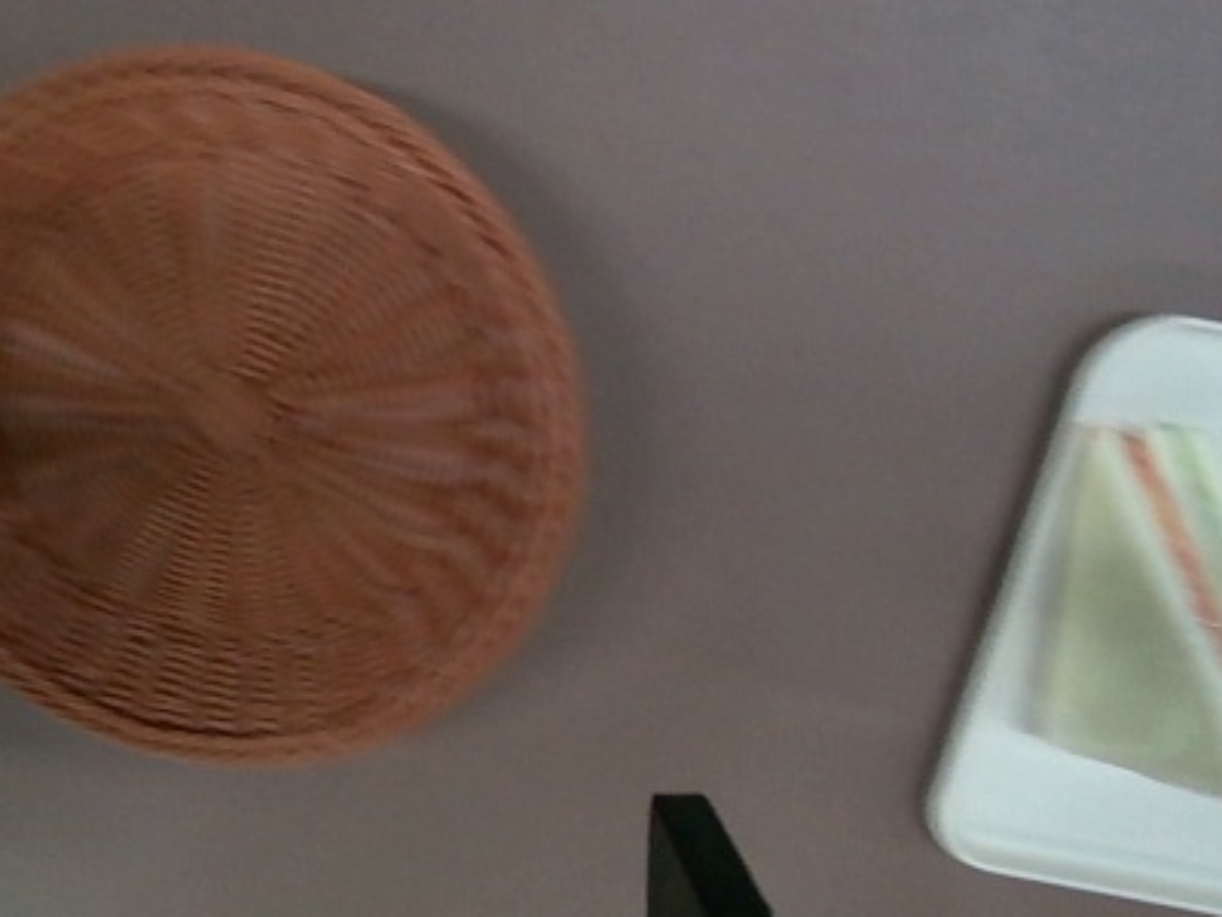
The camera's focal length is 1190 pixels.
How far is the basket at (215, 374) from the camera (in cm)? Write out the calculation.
True size ~ 28.9 cm
Opposite edges: (218, 50), (218, 759)
Size in pixels = 759 - 50 = 709 px
Distance from the camera = focal length * true size / size in pixels = 1190 * 28.9 / 709 = 48.5 cm
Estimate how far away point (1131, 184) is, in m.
0.458
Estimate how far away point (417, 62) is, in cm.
46.7
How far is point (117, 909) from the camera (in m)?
0.607
